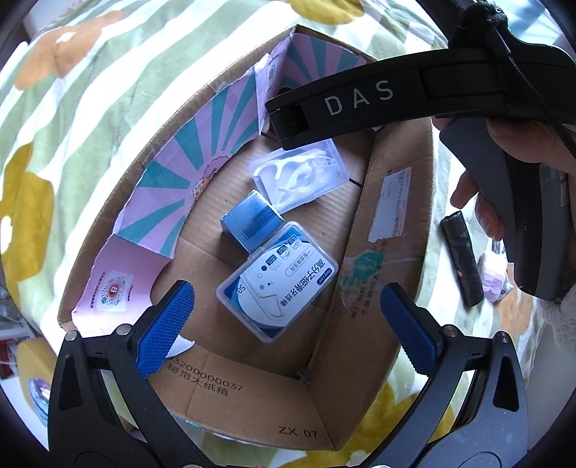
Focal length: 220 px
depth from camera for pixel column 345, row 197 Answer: About 23.9 centimeters.
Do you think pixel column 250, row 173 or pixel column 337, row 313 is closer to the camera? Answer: Pixel column 337, row 313.
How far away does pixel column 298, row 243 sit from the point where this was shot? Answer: About 18.2 centimeters.
